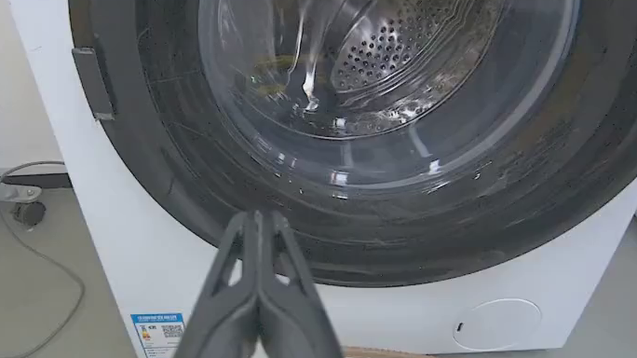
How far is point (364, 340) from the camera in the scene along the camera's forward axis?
2.025ft

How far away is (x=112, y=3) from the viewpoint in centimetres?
33.3

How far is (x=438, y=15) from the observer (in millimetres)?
439

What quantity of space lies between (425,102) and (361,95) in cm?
6.5

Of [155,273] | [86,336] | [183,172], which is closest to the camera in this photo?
[183,172]

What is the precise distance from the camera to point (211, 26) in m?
0.392

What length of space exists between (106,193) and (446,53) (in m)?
0.369

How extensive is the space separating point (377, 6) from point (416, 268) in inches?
10.11

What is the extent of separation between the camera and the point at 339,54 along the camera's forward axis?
1.472 ft

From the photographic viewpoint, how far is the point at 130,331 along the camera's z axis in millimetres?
577

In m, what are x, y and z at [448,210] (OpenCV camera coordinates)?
(0.122, 0.031, 0.452)

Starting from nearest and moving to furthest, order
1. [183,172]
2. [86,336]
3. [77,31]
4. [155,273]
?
[77,31]
[183,172]
[155,273]
[86,336]

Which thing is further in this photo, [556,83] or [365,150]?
[365,150]

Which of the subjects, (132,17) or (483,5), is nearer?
(132,17)

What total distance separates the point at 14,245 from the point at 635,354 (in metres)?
1.126

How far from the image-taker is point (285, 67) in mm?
443

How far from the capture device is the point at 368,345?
0.623 m

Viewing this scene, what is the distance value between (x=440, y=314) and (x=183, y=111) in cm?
41.5

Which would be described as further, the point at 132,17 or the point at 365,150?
the point at 365,150

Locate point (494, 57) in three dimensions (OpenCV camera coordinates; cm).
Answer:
(16.6, -11.6, 45.9)

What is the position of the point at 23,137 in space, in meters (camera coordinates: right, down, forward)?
(-0.668, -0.095, 0.959)

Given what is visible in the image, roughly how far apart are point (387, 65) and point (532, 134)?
5.73 inches

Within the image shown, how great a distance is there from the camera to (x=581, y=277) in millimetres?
579
